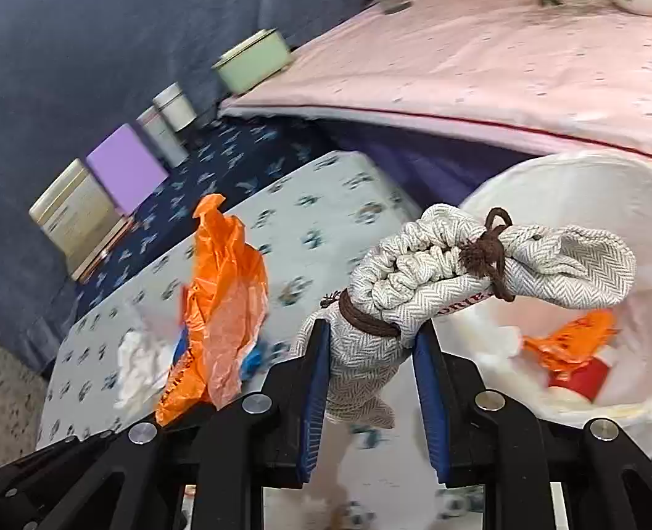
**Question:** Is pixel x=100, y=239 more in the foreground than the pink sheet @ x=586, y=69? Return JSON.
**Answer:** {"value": false}

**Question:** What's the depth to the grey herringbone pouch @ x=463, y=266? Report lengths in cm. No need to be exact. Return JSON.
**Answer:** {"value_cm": 10}

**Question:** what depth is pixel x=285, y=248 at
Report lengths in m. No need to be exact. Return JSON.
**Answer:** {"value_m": 0.43}

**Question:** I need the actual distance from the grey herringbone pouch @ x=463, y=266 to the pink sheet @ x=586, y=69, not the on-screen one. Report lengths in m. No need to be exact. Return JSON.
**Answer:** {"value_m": 0.42}

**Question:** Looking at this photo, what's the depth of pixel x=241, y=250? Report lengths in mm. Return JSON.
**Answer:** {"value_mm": 192}

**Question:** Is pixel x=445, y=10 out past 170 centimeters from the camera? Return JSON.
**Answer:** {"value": false}

